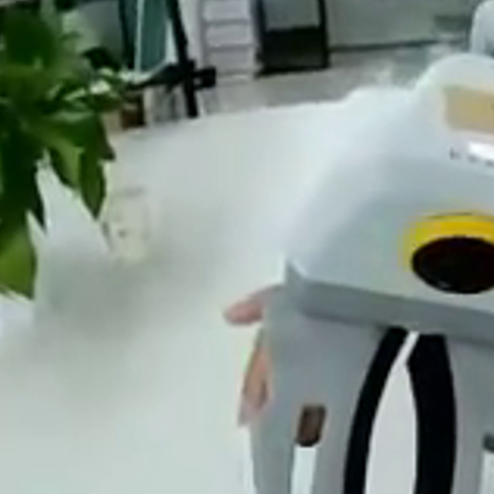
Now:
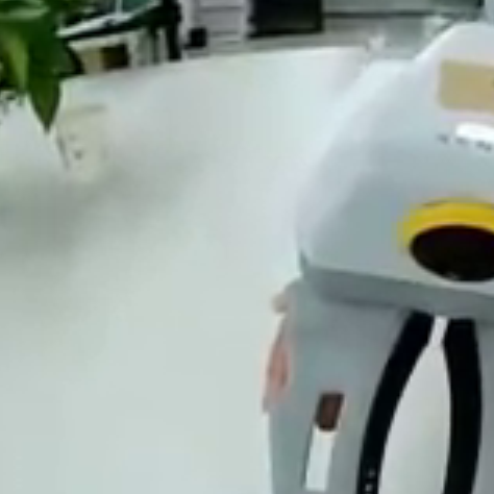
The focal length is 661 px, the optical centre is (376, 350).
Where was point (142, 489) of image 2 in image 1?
out of view
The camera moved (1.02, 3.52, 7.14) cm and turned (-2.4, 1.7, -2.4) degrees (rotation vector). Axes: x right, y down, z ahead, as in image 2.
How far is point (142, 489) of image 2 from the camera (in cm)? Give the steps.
In image 1: out of view, so can't triangulate
Depth ≈ 29.4 cm
